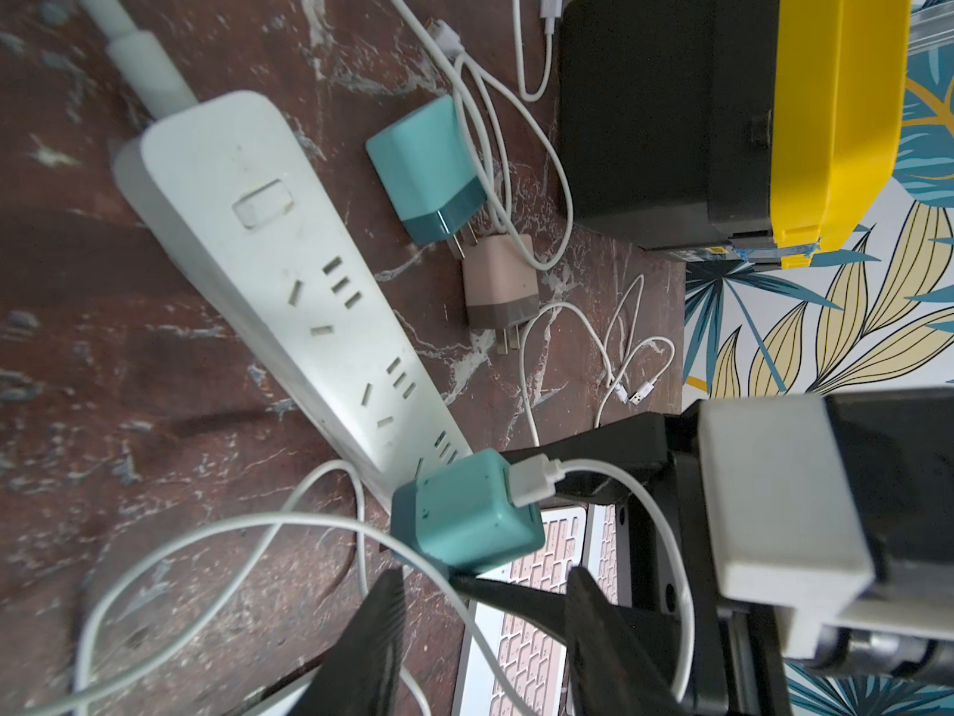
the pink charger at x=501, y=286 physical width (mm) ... 43
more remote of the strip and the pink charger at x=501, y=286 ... pink charger
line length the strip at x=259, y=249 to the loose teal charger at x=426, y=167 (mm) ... 75
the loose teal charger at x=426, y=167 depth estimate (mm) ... 161
